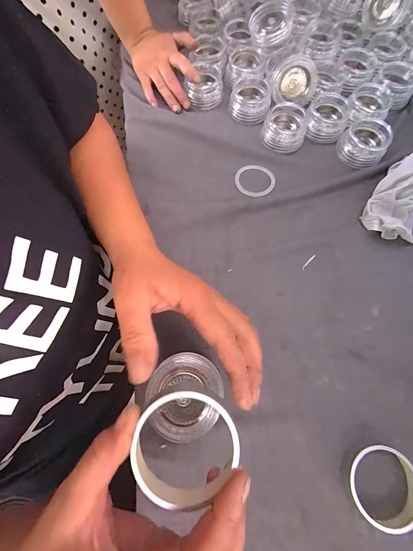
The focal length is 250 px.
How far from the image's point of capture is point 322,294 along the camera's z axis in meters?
0.299

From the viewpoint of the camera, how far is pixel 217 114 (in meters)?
0.388

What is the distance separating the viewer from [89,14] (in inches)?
16.83

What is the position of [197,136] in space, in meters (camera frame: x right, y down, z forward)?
(-0.014, -0.213, 0.370)

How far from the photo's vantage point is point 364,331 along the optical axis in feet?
0.935

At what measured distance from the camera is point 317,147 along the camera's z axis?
36.0 cm

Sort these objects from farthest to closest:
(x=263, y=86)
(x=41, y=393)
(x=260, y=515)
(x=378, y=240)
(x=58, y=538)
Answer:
1. (x=263, y=86)
2. (x=378, y=240)
3. (x=260, y=515)
4. (x=41, y=393)
5. (x=58, y=538)

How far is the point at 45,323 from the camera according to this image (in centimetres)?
19.6

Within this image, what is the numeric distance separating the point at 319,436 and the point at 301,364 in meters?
0.070

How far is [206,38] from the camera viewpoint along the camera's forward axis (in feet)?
1.284

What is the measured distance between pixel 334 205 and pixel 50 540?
402mm

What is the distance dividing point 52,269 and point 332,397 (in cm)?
30.1

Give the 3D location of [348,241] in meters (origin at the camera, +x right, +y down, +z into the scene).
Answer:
(0.183, -0.045, 0.317)

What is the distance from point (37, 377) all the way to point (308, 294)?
0.285 meters

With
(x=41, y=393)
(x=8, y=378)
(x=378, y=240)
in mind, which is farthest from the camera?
(x=378, y=240)

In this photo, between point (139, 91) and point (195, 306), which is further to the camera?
point (139, 91)

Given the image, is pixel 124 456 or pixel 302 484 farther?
pixel 302 484

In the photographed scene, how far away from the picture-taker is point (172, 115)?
37.7cm

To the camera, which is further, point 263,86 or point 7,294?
point 263,86

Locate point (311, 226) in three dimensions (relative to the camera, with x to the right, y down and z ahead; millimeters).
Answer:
(138, -66, 323)

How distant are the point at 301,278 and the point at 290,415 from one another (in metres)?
0.154

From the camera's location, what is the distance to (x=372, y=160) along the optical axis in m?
0.331

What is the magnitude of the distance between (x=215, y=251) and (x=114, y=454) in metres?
0.228
